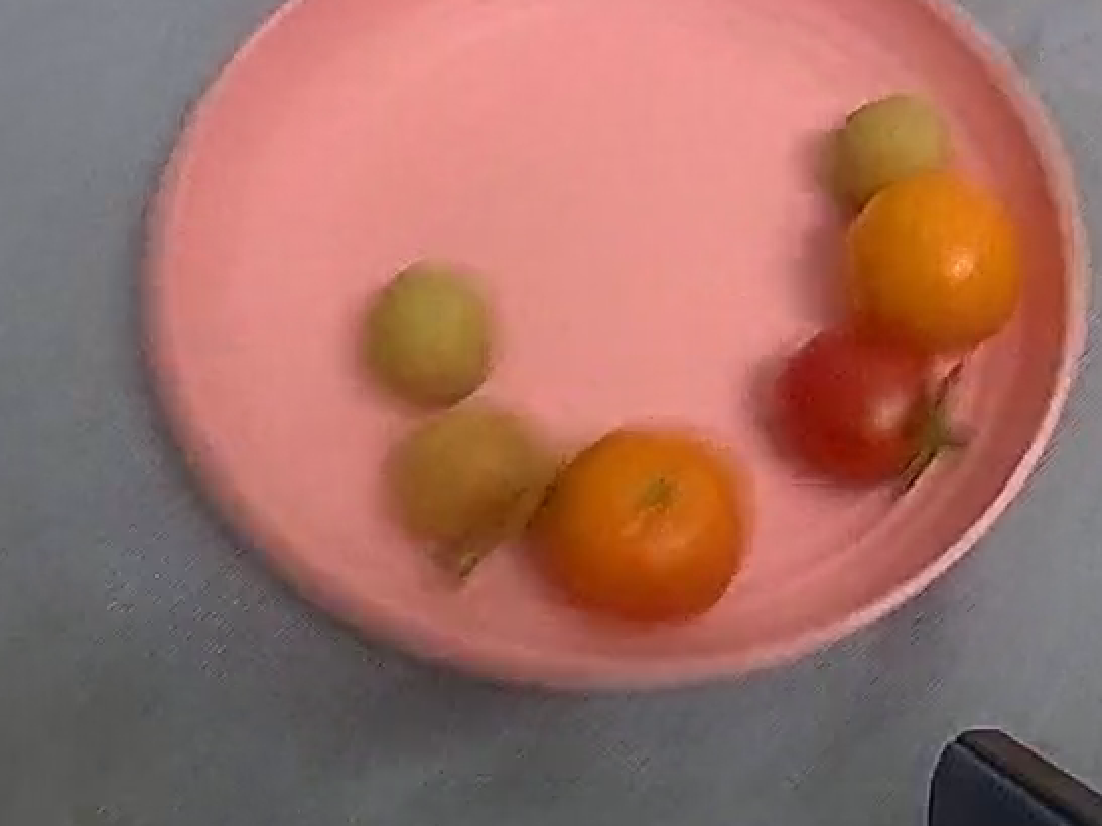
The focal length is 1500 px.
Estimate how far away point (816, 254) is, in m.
0.33
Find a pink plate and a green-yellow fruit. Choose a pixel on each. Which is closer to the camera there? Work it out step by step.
Pink plate: pixel (565, 91), depth ≈ 35.4 cm
Green-yellow fruit: pixel (430, 329), depth ≈ 31.3 cm
Comparison: 31.3 < 35.4
Closer to the camera: green-yellow fruit
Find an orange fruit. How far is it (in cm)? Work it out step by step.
Pixel: (643, 528)
Opposite edges: (534, 526), (744, 526)
Apparent size = 744 - 534 = 210 px
Actual size ≈ 4.0 cm
Depth = focal length · actual size / apparent size = 1500 · 4.0 / 210 = 28.6 cm
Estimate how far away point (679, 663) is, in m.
0.27
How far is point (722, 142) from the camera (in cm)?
34.3
